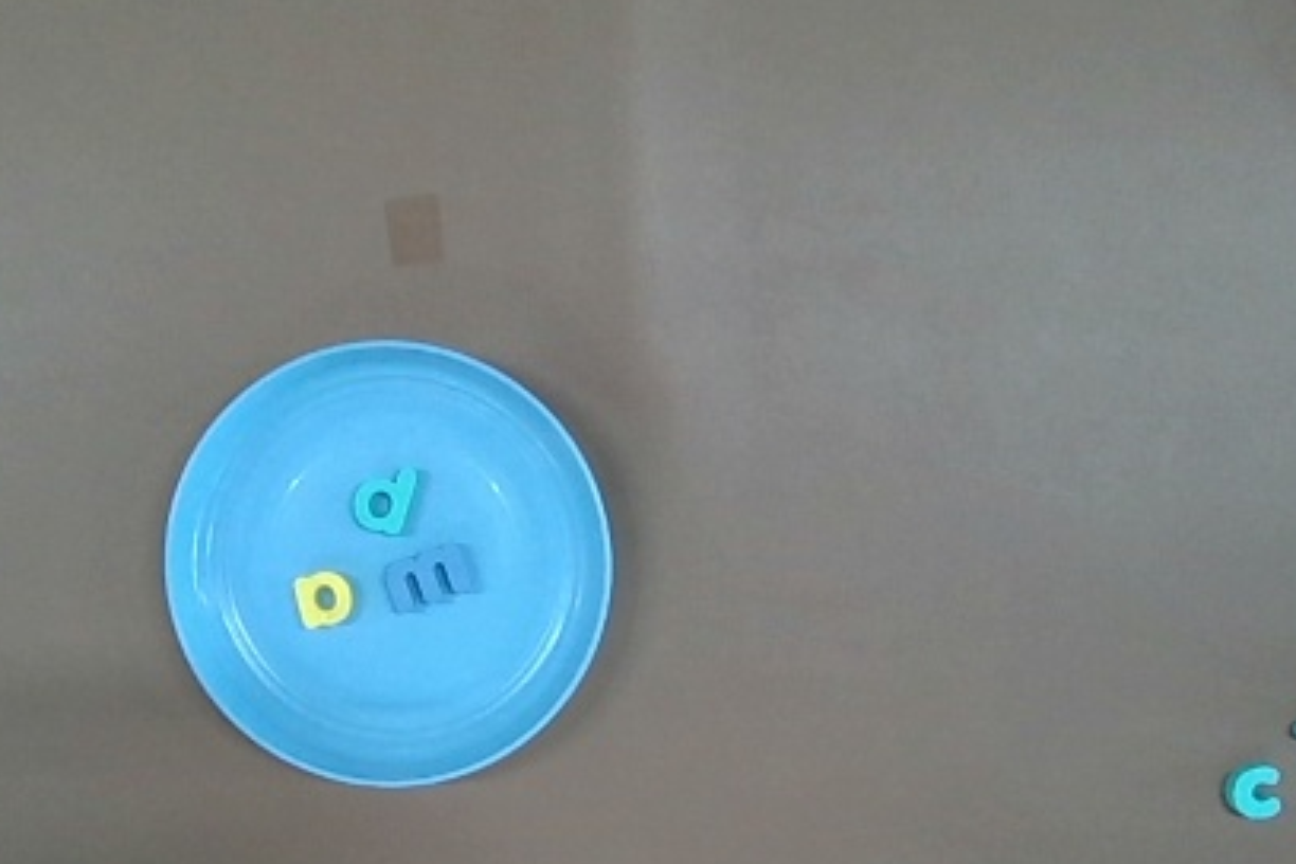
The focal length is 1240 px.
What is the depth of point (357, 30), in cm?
54.1
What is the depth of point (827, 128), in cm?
54.1
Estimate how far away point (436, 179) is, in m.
0.548
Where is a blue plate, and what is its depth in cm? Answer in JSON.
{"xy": [389, 532], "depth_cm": 55.8}
